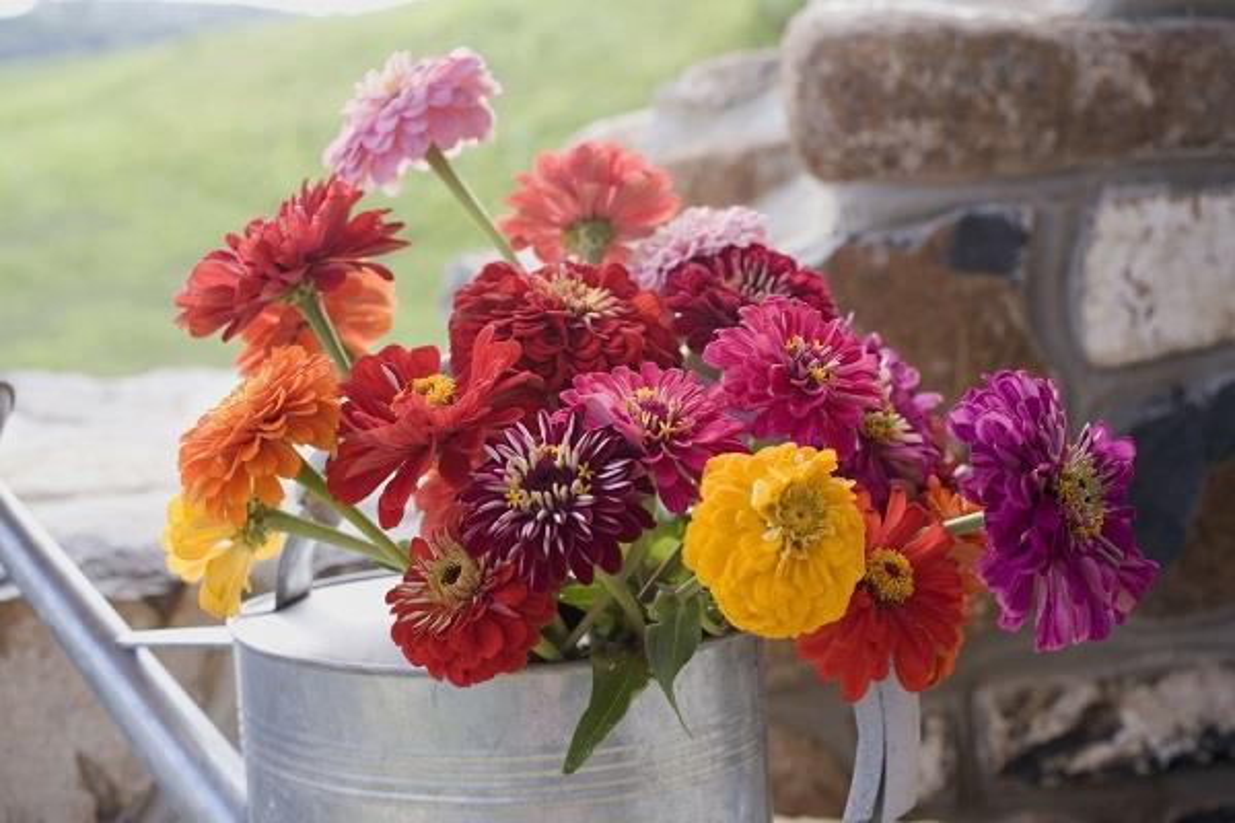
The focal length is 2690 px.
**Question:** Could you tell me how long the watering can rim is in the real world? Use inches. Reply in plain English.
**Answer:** My estimate is 8.1 inches.

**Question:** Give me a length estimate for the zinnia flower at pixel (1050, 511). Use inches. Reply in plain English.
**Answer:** Around 4.0 inches, longest side.

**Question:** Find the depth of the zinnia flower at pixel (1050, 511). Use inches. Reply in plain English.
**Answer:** About 37.8 inches.

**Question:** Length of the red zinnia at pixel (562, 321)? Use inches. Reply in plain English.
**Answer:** 3.2 inches or so.

